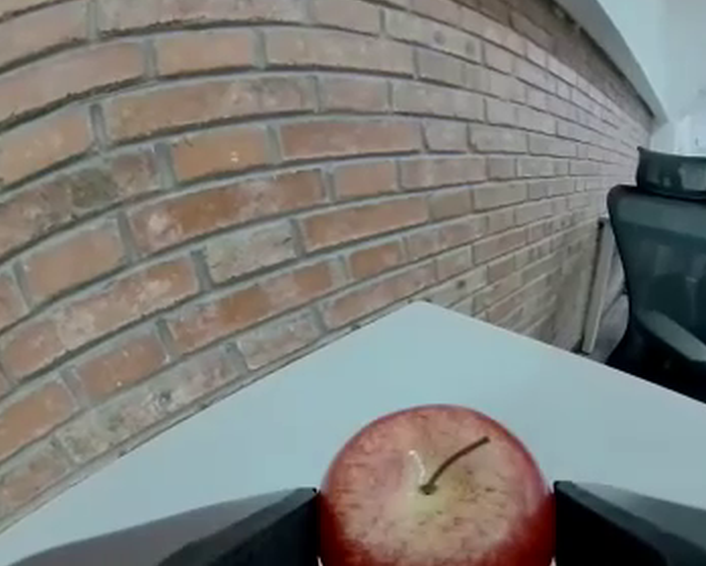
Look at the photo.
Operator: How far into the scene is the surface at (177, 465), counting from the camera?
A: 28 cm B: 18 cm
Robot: A
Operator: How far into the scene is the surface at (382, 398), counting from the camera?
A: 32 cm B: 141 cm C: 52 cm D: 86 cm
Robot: A
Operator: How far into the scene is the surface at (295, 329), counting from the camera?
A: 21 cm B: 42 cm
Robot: B
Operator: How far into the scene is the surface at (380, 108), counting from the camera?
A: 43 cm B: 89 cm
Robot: A
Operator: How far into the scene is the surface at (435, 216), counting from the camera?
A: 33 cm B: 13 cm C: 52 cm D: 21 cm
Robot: C
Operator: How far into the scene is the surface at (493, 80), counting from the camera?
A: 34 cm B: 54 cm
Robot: B
